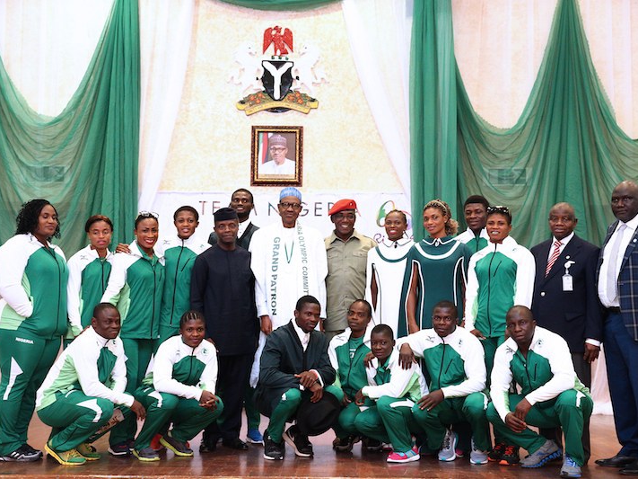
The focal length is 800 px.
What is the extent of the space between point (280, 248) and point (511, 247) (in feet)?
4.80

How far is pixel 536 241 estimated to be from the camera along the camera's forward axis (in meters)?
7.13

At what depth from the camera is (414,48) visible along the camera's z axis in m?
7.24

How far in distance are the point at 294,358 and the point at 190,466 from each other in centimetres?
89

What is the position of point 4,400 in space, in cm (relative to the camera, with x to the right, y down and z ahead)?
(-178, 91, 452)

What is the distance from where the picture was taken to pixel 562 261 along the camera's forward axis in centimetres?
472

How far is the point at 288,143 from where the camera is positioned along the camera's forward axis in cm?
743

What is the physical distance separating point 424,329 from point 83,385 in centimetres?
204

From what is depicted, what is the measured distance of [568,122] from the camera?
23.5 ft

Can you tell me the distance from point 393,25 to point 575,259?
3528mm

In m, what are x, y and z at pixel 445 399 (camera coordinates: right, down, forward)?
(0.73, 0.93, 4.61)

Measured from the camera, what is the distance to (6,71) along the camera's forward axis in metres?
7.46

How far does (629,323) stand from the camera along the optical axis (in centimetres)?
436

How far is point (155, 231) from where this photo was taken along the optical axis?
504cm

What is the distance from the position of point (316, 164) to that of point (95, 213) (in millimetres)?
2070

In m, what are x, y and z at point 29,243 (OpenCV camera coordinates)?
(-1.69, 0.02, 4.64)

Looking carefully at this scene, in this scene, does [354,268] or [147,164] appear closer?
[354,268]

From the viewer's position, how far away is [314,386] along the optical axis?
15.4 ft

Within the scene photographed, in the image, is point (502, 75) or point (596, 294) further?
point (502, 75)

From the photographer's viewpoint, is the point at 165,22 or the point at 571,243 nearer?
the point at 571,243

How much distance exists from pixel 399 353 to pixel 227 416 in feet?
3.84
